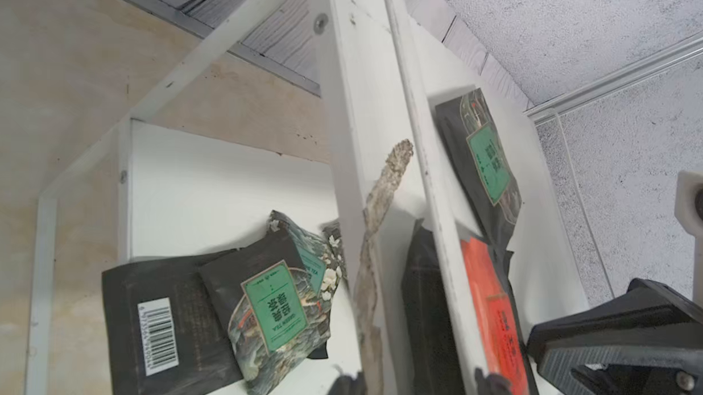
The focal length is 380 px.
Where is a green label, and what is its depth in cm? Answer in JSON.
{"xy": [269, 289], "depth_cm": 26.3}
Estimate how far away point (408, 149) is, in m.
0.153
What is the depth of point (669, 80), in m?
0.773
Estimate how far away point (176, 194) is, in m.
0.243
